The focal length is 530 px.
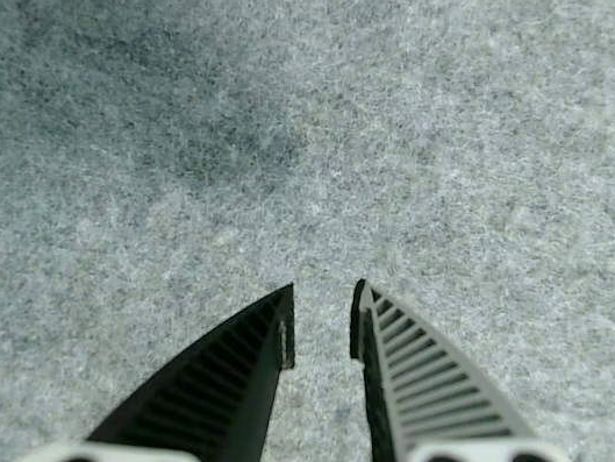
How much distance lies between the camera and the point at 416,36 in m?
0.149

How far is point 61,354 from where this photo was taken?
16.1 centimetres

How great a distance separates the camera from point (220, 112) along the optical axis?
0.151 meters

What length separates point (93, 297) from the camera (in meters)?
0.159

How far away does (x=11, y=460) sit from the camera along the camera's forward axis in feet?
0.541

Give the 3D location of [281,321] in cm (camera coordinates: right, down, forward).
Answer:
(-0.6, 2.1, 12.3)

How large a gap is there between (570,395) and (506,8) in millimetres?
119

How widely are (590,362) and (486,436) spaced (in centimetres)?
10.6

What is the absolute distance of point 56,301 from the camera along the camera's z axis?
0.159 m

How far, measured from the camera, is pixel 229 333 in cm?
11.2

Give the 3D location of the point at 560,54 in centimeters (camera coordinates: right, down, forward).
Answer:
(7.3, -5.1, 15.1)

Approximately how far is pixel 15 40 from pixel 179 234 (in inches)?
2.76

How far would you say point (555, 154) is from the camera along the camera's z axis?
0.156 meters

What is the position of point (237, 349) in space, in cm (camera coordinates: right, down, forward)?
(-1.4, 2.4, 10.9)

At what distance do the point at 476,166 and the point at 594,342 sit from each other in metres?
0.067

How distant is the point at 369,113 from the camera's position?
152 millimetres

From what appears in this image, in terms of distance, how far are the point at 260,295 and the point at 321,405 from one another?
4.0 centimetres

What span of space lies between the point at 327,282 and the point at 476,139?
0.200 feet
